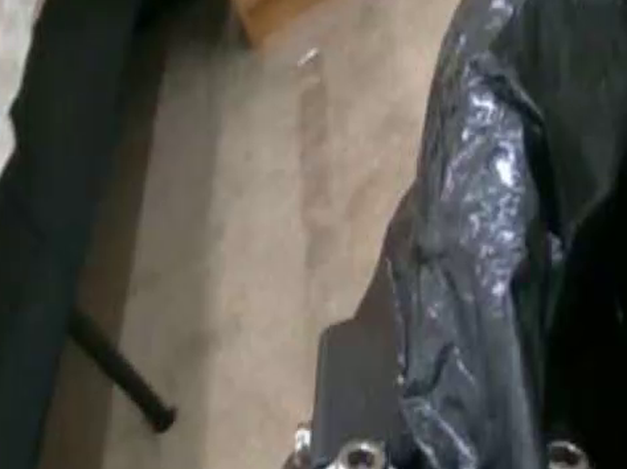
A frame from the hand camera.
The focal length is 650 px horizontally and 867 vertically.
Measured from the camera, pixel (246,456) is 704 mm away.
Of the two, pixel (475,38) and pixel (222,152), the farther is pixel (222,152).
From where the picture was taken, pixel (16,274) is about 605 mm away.
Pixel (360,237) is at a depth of 813 mm.
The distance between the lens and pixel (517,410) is 90 mm.
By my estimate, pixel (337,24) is 1147 mm from the camera.
